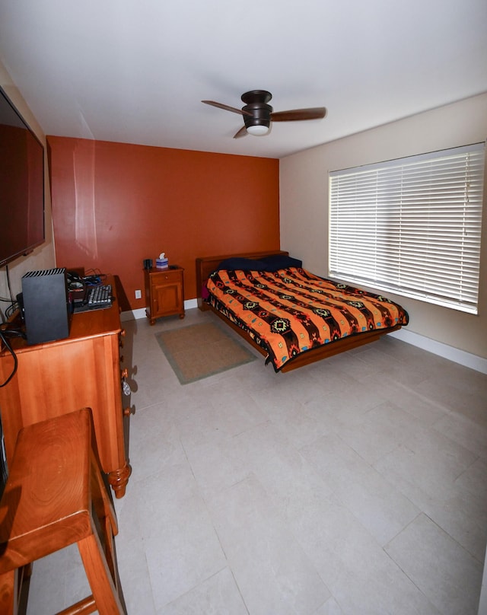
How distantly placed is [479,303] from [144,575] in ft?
10.5

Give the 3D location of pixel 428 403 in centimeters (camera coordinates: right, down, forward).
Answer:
(142, 74, 235)

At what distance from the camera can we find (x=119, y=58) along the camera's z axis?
1.95 m

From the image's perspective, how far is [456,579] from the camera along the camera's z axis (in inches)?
48.8

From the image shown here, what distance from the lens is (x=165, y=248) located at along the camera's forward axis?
14.4 ft

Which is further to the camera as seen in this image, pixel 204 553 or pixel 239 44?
pixel 239 44

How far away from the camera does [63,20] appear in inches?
62.2

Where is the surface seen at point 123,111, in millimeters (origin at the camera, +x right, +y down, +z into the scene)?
(-1108, -1811, 2824)

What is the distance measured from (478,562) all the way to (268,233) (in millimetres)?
4697

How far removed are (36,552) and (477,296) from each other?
3444 millimetres

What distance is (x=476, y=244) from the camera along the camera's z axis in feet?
9.00

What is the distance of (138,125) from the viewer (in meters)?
3.24

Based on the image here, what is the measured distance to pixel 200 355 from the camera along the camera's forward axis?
3188mm

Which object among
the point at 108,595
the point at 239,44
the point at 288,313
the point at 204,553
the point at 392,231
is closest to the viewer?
the point at 108,595

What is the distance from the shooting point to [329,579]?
1242 millimetres

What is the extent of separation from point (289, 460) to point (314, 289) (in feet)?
7.60

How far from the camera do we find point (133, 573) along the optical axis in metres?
1.27

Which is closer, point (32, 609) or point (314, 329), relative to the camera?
point (32, 609)

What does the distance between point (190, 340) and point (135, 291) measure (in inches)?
51.5

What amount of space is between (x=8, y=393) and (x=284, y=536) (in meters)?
1.38

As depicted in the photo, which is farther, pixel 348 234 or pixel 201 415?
pixel 348 234

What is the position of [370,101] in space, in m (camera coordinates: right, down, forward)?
(1.14, -1.84, 2.74)

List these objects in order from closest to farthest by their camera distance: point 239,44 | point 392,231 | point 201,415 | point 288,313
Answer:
point 239,44 → point 201,415 → point 288,313 → point 392,231
